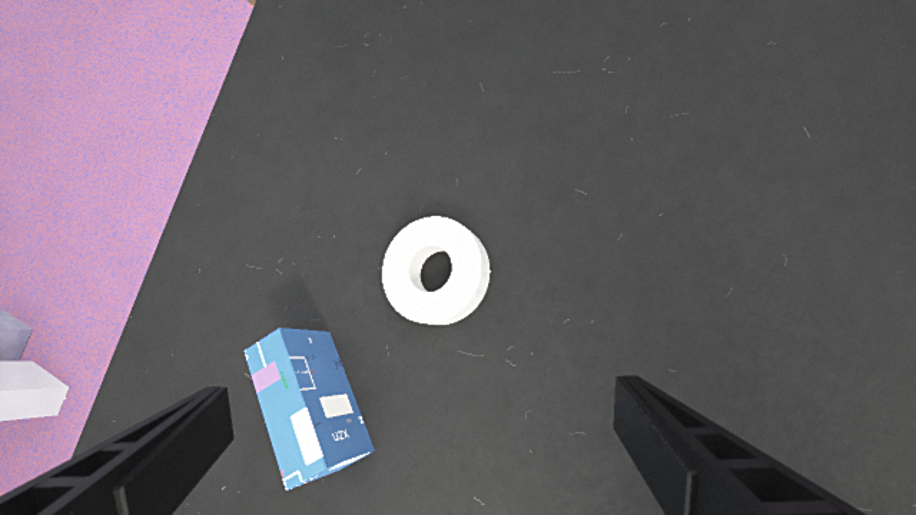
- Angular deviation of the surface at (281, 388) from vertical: 90 degrees
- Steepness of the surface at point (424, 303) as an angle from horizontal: 0 degrees
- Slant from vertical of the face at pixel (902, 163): 90 degrees
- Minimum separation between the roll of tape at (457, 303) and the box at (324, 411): 6.1 centimeters
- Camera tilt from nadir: 24 degrees
